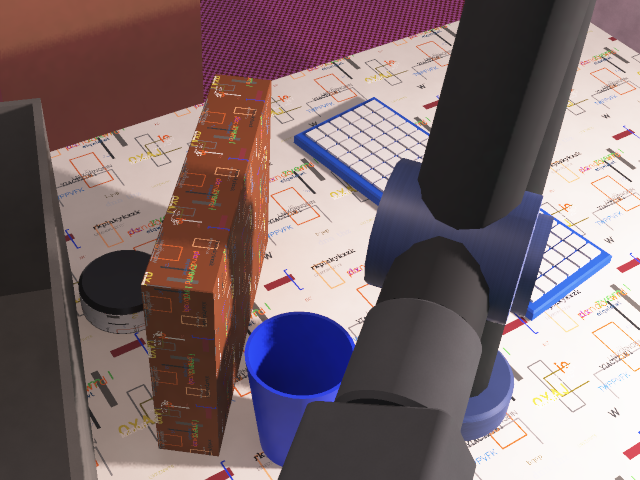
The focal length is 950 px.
**Estimate the true distance between the point at [65, 171] and the cup located at [293, 369].
(A) 0.10 meters
(B) 0.41 meters
(C) 0.20 meters
(D) 0.05 meters**
B

**What's the camera's distance to the cup located at [293, 369]?
(A) 0.57 meters
(B) 0.81 meters**
B

**From the viewpoint of this shot, is the box located at [209, 266] under 0.3 meters away?
(A) No
(B) Yes**
A

**How far away from the viewer does the can located at [114, 291] sit?
(A) 0.23 meters
(B) 0.37 meters
(C) 0.57 meters
(D) 0.89 meters**
D

**how far away is the box located at [209, 266] from the can located at [114, 291]
(A) 0.12 meters
(B) 0.03 meters
(C) 0.23 meters
(D) 0.06 meters**
C

**Between the point at [318, 336] and the point at [143, 359], what's the distance?
(A) 0.34 meters
(B) 0.19 meters
(C) 0.10 meters**
B

**What is the true 3D distance from the point at [235, 382] to the point at [421, 438]?
(A) 0.44 meters
(B) 0.70 meters**
A

**Give the depth of the point at [464, 190] relative to the camera.
(A) 0.78 meters
(B) 0.52 meters**
B

